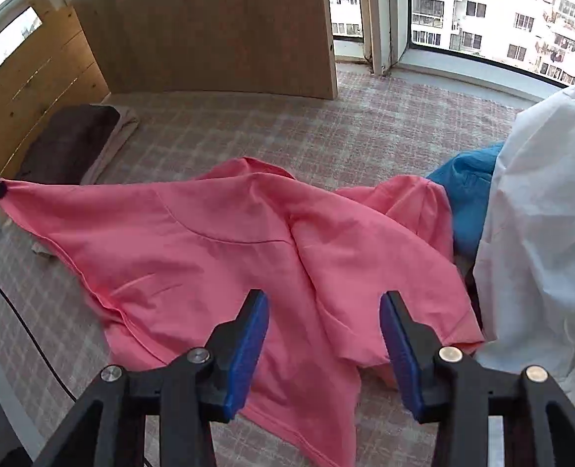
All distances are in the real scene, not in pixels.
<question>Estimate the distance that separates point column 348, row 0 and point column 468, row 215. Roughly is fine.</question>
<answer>About 341 mm</answer>
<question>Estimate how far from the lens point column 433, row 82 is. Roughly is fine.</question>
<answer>About 347 mm</answer>
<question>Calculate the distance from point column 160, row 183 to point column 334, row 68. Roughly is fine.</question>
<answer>About 248 mm</answer>
